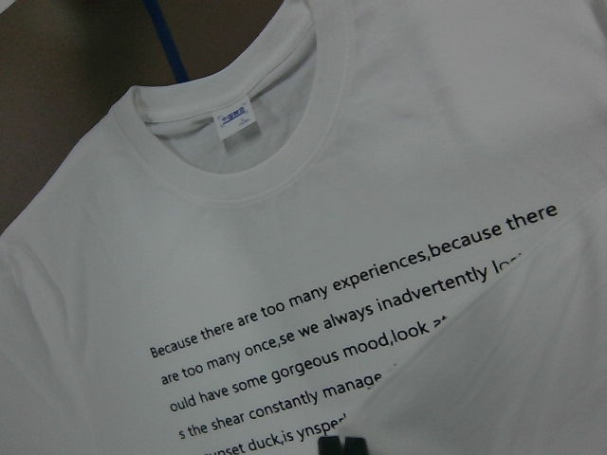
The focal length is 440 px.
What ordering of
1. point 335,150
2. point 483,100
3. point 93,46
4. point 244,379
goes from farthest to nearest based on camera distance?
point 93,46, point 244,379, point 335,150, point 483,100

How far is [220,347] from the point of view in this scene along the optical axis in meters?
0.335

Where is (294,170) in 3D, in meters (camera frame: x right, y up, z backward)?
(-0.007, 0.040, -0.310)

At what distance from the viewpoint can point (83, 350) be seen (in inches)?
14.69

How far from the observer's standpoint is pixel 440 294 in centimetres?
28.5

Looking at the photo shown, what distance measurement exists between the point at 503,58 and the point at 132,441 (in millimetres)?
399

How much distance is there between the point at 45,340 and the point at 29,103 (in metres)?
0.206

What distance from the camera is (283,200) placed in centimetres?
31.4

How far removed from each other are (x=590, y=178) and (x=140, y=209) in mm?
312

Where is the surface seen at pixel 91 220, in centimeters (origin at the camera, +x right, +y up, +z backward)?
(-17.6, 0.5, -36.3)

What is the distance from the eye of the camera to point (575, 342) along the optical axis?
0.246 m

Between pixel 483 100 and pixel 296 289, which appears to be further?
pixel 296 289

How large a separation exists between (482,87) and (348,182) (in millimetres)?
102

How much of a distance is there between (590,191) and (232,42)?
10.04 inches

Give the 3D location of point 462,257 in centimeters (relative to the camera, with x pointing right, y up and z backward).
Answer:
(10.1, -2.0, -28.0)

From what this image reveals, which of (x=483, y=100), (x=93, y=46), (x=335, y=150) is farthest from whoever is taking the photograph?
(x=93, y=46)

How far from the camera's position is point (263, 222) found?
320 mm

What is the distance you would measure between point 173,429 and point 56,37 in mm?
335

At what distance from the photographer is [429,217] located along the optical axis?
285 mm

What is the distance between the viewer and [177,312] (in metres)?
0.345

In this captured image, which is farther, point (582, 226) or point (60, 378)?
point (60, 378)

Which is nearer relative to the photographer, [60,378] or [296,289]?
[296,289]

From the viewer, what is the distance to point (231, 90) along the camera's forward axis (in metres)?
0.317
